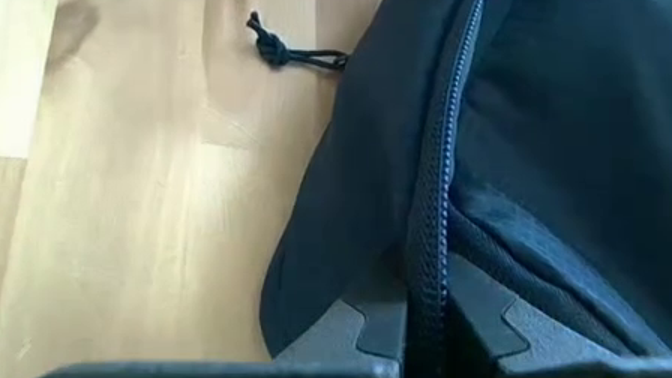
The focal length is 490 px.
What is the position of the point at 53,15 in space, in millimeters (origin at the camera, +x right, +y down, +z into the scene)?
(-86, -53, 152)

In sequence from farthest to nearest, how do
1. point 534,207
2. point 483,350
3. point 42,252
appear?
1. point 534,207
2. point 42,252
3. point 483,350

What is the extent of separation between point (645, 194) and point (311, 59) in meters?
0.133

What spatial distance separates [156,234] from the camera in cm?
14.9

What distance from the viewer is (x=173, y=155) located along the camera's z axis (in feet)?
0.517

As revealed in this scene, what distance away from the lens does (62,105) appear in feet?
0.480

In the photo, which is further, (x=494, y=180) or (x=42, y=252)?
(x=494, y=180)

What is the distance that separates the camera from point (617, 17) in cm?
17.4

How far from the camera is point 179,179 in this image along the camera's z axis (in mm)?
156

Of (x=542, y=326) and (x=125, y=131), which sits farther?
(x=125, y=131)

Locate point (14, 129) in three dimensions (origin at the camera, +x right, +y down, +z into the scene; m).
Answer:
(-0.089, -0.016, 0.139)

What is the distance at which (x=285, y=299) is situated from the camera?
0.484 feet

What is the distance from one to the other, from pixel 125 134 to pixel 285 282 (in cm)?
6.7

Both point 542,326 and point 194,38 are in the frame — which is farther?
point 194,38

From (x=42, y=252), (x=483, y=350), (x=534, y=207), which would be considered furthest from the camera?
(x=534, y=207)

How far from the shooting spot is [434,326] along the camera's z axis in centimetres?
7.5

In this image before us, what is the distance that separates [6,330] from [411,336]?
107 millimetres

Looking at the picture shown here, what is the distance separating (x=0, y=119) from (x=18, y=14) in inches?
1.33

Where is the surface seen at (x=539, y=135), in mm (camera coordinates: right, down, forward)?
(76, -20, 176)

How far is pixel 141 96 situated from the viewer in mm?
158

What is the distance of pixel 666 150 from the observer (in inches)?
6.44

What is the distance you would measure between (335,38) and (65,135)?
0.349 ft
